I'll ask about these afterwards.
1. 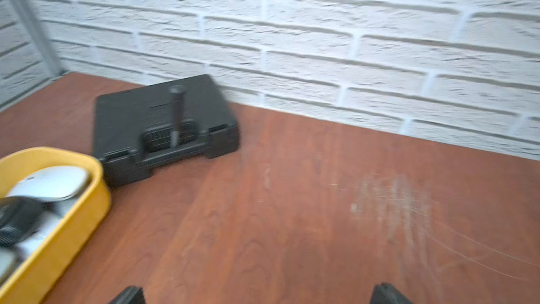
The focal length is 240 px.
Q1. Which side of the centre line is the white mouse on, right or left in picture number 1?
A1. left

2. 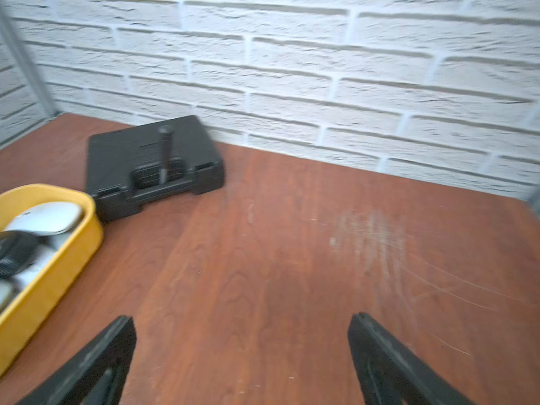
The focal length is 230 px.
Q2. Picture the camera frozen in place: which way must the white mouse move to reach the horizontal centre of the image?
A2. right

